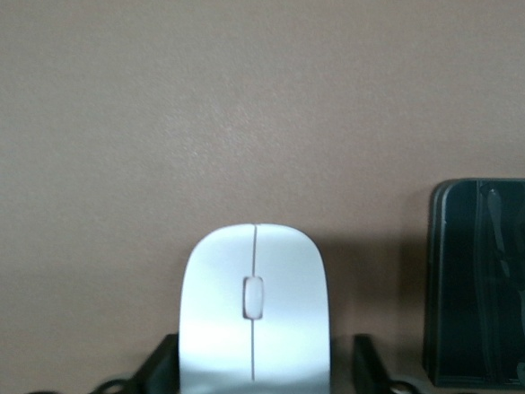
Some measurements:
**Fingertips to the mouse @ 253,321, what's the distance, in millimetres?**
38

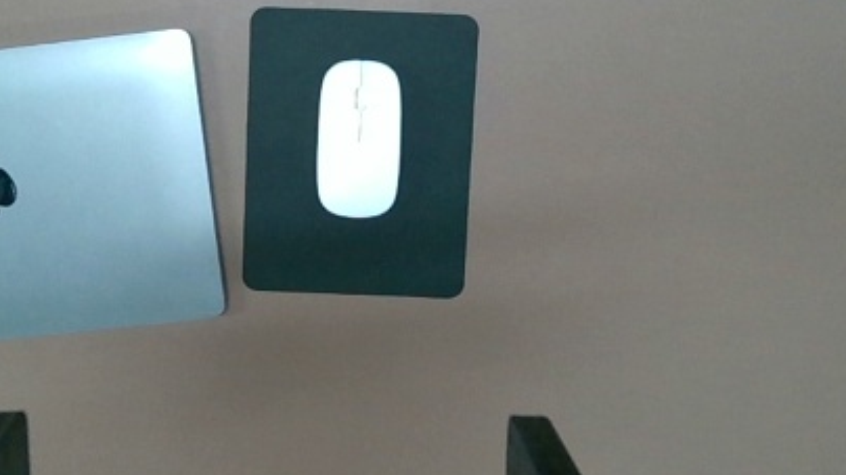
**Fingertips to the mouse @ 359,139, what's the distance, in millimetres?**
432

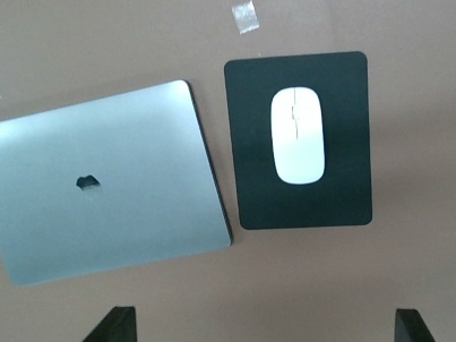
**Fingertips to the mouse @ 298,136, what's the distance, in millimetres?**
362

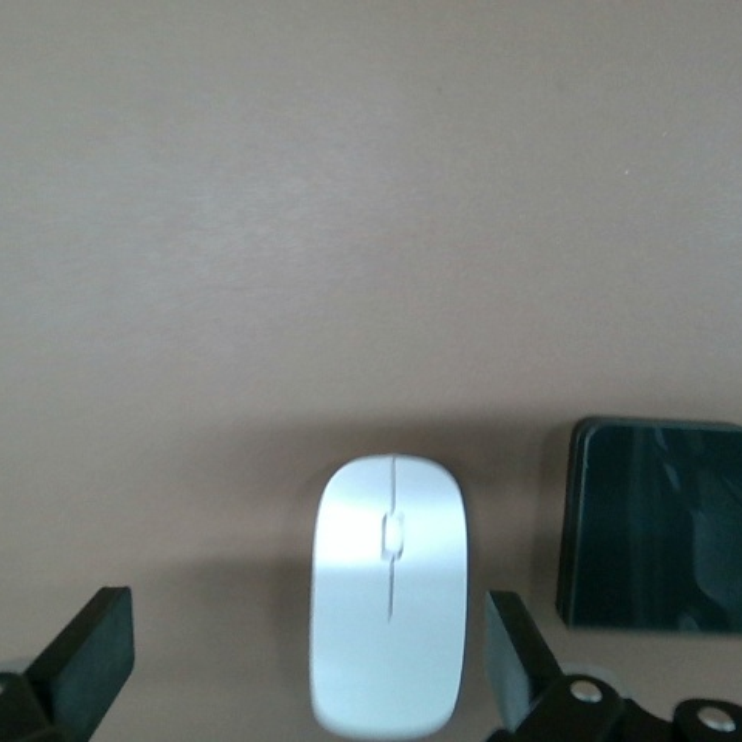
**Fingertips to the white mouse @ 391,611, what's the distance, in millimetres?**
68

